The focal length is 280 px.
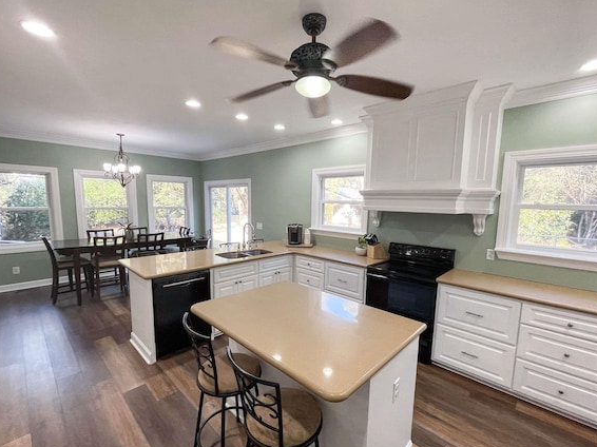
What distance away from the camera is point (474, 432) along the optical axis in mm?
1856

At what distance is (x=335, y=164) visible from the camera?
406 cm

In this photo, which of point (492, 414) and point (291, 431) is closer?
point (291, 431)

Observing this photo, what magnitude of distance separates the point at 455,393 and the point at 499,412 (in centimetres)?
30

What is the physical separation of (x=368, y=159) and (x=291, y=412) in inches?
108

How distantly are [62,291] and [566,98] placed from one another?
6.66m

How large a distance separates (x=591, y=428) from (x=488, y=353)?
70cm

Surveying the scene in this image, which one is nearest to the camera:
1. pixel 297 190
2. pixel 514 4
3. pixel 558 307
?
pixel 514 4

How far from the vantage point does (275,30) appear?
5.57ft

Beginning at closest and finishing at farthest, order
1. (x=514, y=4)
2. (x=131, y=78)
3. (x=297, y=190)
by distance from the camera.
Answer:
(x=514, y=4) < (x=131, y=78) < (x=297, y=190)

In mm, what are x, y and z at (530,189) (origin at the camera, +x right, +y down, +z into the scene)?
(2146, -312, 2603)

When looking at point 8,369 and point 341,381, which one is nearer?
point 341,381

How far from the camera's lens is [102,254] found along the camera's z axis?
171 inches

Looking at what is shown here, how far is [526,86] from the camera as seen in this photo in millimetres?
2412

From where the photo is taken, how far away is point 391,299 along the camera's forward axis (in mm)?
2777

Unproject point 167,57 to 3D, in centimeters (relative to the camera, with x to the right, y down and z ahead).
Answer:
(-93, -117, 202)

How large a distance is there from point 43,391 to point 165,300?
1.08m

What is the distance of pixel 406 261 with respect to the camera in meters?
3.22

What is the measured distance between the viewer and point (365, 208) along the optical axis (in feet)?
10.6

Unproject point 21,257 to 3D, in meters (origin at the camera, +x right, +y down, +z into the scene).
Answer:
(-4.48, 0.56, 4.50)

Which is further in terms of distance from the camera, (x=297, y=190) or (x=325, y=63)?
(x=297, y=190)

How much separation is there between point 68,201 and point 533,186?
6.57m

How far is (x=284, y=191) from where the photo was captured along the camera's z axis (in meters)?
4.79
